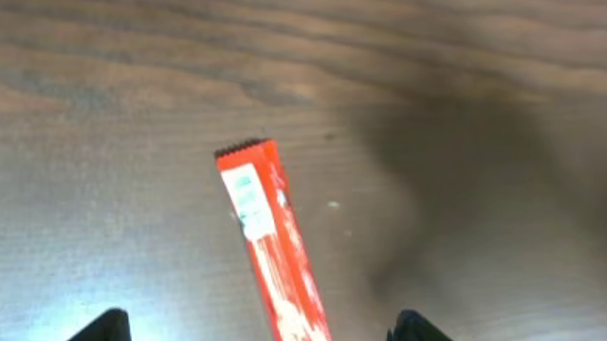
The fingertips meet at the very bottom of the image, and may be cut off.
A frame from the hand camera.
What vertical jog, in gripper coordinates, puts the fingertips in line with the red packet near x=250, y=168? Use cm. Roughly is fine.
down 4
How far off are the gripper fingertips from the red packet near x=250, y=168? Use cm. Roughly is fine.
16
